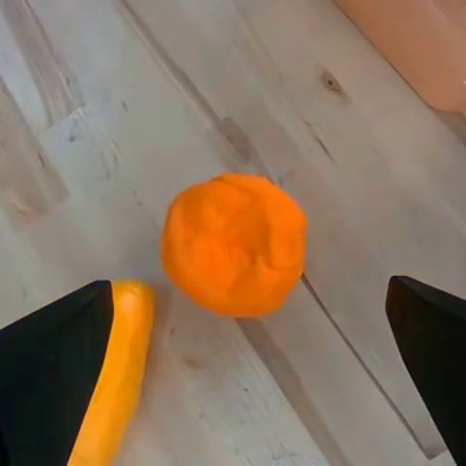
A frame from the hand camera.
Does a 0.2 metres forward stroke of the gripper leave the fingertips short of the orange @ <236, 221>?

no

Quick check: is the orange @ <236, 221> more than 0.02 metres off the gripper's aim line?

no

